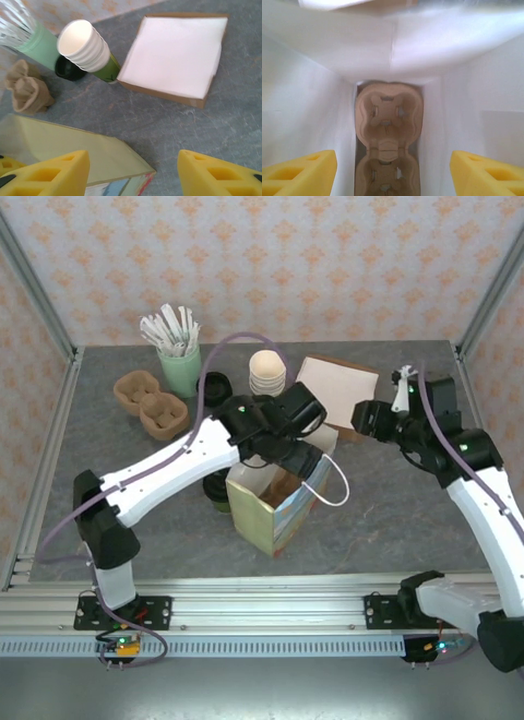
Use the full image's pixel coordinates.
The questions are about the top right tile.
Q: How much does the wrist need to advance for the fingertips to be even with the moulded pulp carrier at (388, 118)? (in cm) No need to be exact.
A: Approximately 17 centimeters.
